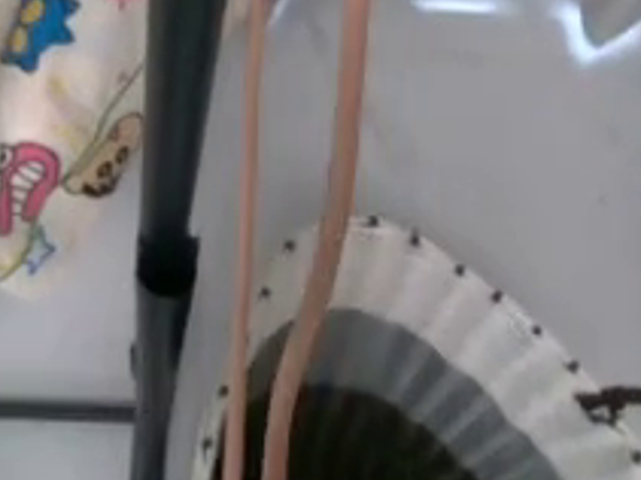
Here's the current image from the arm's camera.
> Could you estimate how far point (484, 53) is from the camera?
Point (484, 53) sits about 132.0 centimeters away.
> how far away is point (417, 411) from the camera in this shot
The depth is 98.7 centimeters.
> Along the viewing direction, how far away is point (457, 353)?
85.7 centimeters from the camera.
